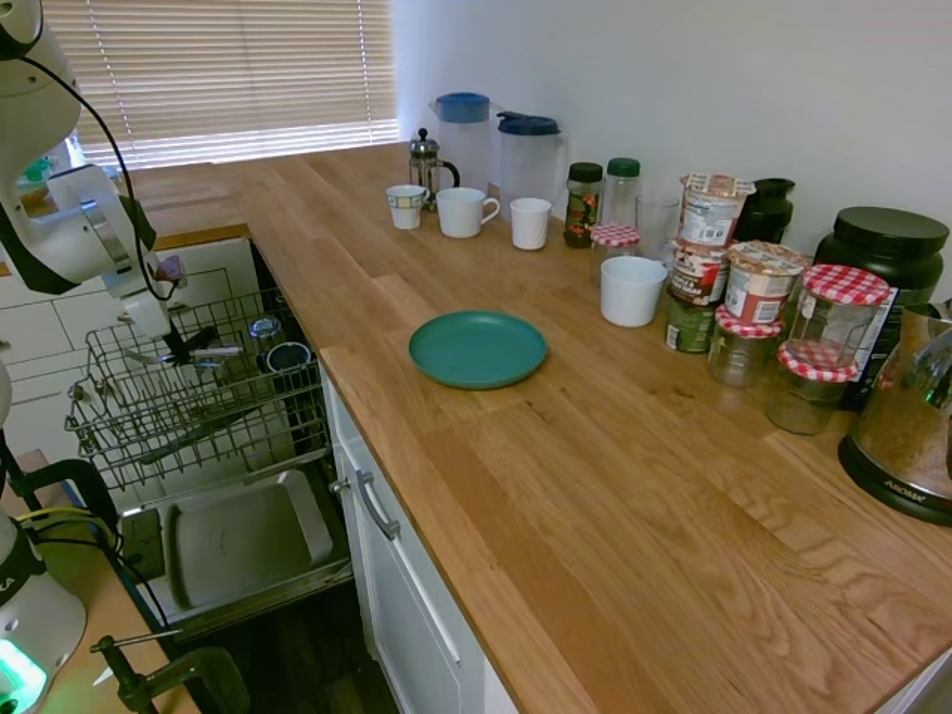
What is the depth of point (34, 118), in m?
0.619
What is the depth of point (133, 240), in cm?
81.9
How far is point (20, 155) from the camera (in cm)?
64.6
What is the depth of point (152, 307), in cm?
90.5
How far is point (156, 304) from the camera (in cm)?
90.7
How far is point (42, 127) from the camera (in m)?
0.631
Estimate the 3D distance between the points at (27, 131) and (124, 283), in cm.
29.0
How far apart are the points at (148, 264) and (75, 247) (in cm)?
13.7
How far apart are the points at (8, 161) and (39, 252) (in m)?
0.144
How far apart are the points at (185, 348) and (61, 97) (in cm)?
50.8
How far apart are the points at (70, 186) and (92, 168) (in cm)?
4.3
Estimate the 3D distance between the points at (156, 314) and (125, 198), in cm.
18.3
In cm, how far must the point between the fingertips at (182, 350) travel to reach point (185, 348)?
1.4
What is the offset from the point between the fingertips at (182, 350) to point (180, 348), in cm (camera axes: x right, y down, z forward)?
0.4, -0.3, -1.3
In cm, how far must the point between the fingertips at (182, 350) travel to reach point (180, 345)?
2.0
